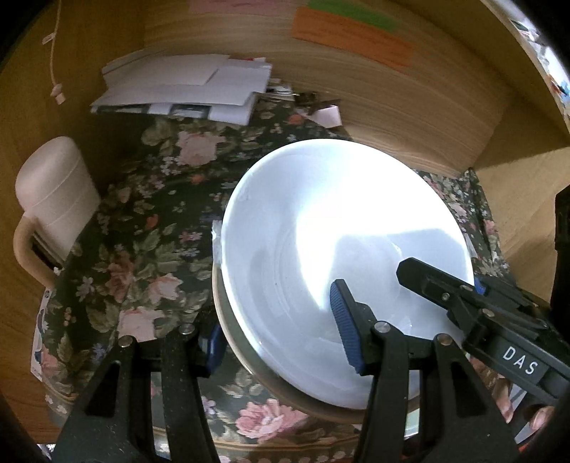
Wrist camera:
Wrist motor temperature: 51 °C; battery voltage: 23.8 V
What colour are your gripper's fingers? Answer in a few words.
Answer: They are black.
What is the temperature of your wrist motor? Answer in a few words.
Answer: 51 °C
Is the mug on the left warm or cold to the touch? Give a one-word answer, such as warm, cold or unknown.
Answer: Unknown
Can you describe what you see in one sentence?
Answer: A large, shiny white bowl is tilted up in front of black gripper fingers, above a dark floral cloth, with a mug and some papers nearby on wooden surroundings.
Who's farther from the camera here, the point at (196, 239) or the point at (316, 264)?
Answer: The point at (196, 239).
